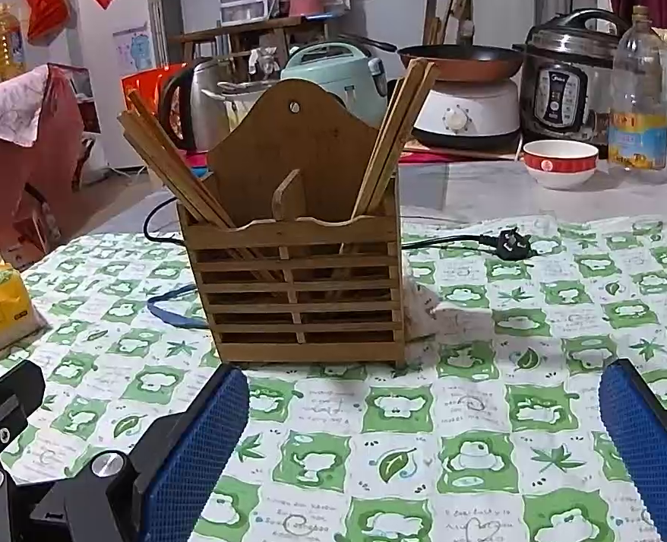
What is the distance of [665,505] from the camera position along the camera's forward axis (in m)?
0.063

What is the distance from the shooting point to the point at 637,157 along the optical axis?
1.982 feet

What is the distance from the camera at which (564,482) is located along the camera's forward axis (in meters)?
0.209

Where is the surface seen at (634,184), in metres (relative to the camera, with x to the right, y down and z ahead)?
(0.473, -0.135, 0.621)

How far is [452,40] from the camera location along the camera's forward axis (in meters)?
2.042

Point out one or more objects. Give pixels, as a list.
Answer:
- black power cord [501, 243]

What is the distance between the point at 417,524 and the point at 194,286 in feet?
1.114

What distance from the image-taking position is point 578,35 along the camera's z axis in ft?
2.363

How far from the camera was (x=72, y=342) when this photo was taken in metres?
0.394

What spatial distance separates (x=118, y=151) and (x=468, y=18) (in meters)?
2.093

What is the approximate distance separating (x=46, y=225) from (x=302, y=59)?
154.0 cm

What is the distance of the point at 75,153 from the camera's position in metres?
1.881

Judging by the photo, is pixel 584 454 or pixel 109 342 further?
pixel 109 342

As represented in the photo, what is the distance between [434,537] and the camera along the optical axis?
201mm

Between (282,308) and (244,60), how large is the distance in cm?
198.0

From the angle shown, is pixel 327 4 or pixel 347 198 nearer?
pixel 347 198

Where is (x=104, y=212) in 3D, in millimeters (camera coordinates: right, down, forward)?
(-1146, -263, 2107)

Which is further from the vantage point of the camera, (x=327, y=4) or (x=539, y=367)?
(x=327, y=4)
